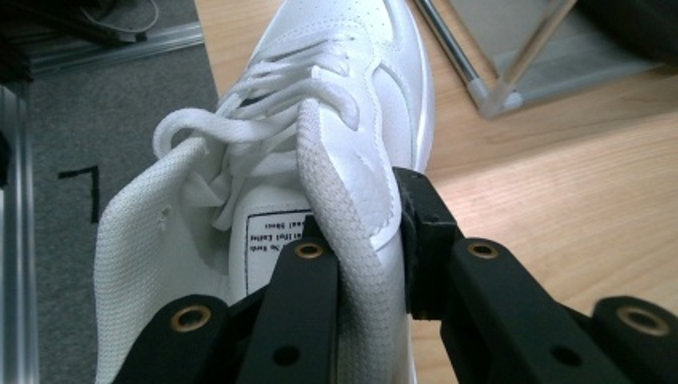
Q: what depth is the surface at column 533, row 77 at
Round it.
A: 25 centimeters.
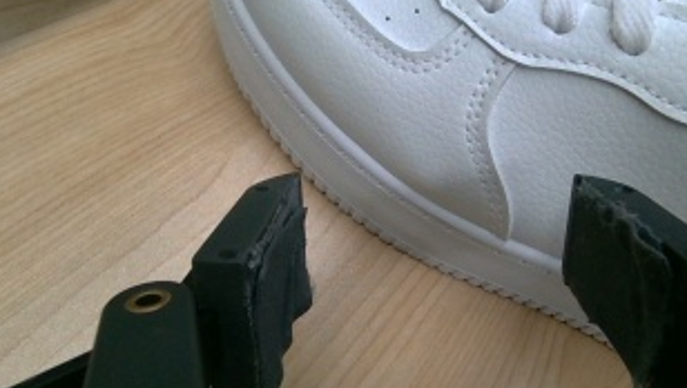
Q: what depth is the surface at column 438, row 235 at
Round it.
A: 14 centimeters.
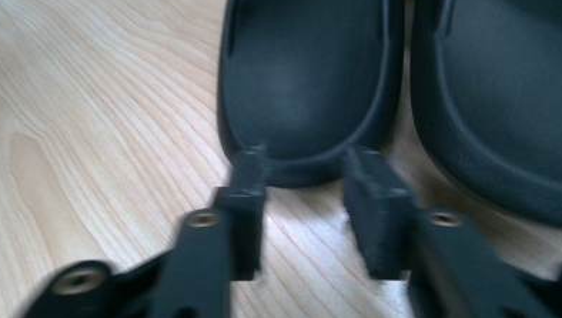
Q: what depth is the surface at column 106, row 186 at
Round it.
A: 17 centimeters.
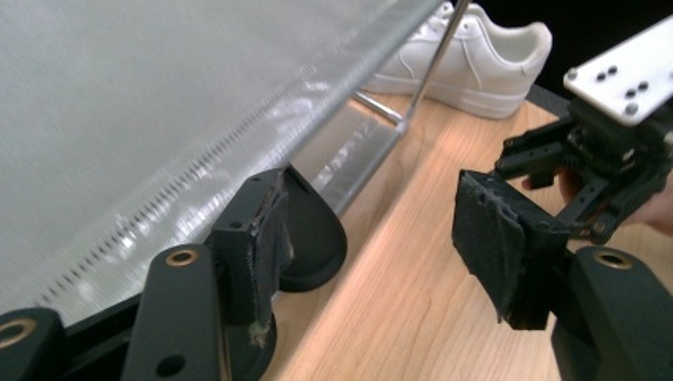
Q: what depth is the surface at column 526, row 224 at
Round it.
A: 7 centimeters.
